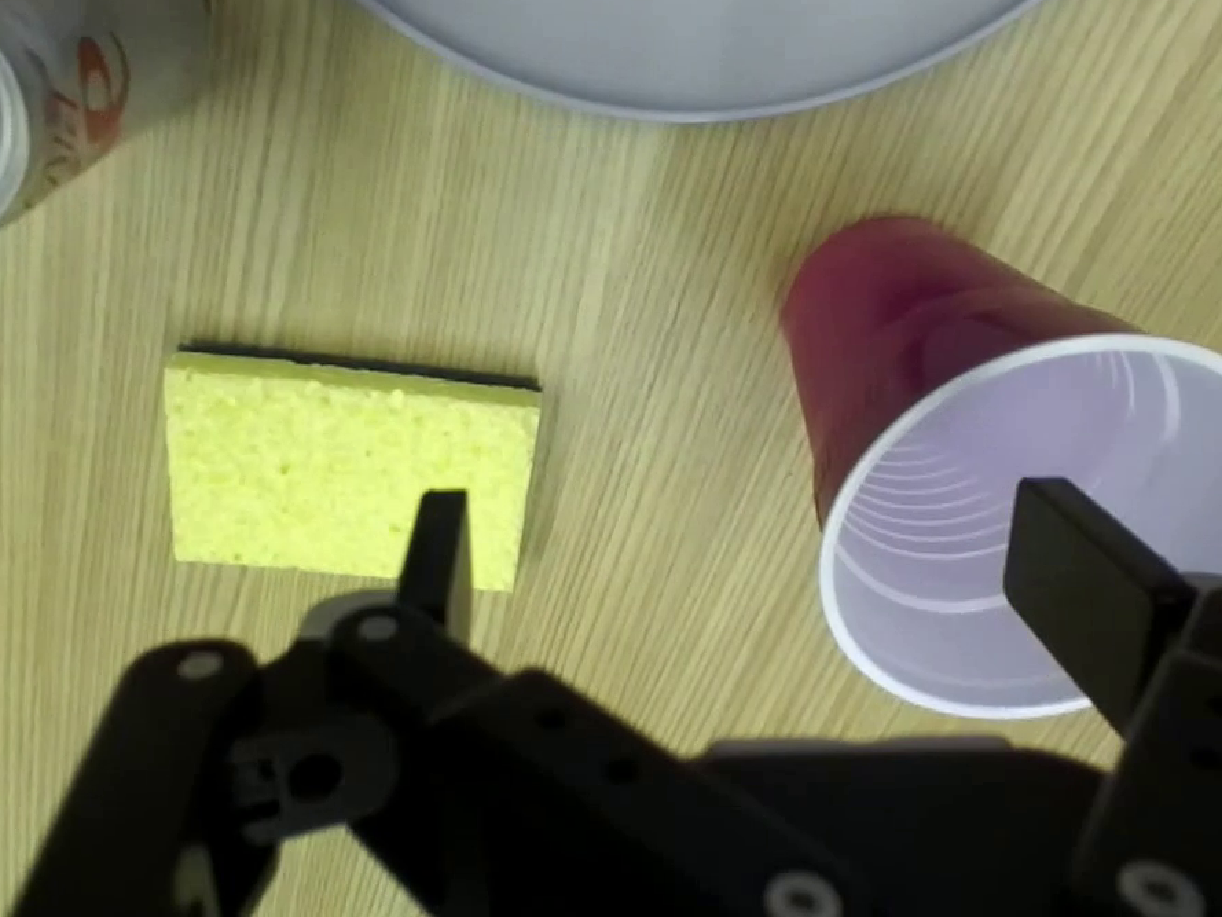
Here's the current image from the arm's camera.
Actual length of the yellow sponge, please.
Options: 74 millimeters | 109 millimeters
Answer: 109 millimeters
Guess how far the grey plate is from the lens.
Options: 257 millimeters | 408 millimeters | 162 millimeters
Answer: 257 millimeters
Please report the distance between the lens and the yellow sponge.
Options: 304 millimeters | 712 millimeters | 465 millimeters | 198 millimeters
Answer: 304 millimeters
